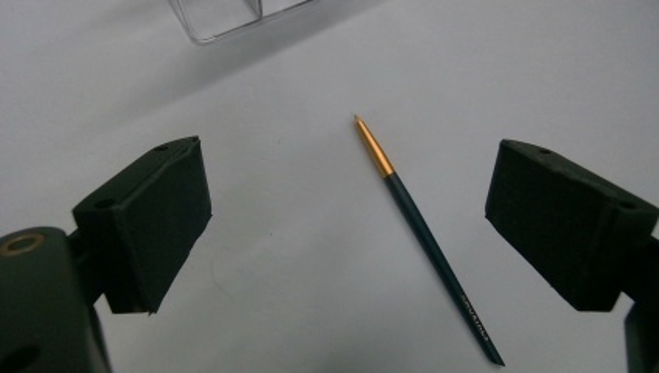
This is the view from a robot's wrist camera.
Figure out the depth difference between the point at (280, 122) and the closer point at (182, 272)
Give it in cm.
=> 3.0 centimetres
Guess how far the point at (22, 159) is from the lens. Give it in cm.
=> 16.5 centimetres
what depth is the point at (386, 296) at
Give it in cm.
=> 16.8 centimetres
